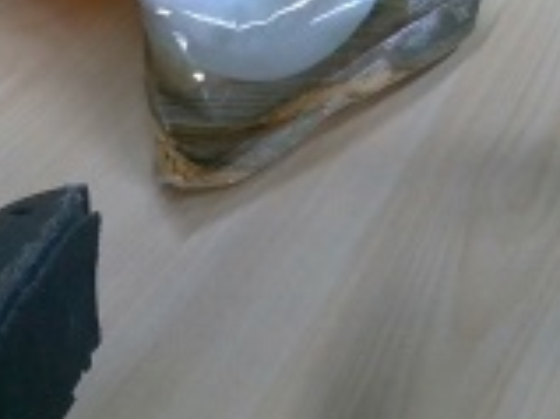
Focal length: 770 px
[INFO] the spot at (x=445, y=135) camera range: 9.7 in
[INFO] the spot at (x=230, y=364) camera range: 7.4 in
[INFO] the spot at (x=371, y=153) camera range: 9.4 in
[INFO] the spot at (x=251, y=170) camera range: 8.9 in
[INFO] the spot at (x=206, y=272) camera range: 8.1 in
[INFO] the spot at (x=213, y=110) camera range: 8.6 in
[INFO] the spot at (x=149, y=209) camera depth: 8.5 in
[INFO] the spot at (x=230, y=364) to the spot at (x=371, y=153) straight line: 3.3 in
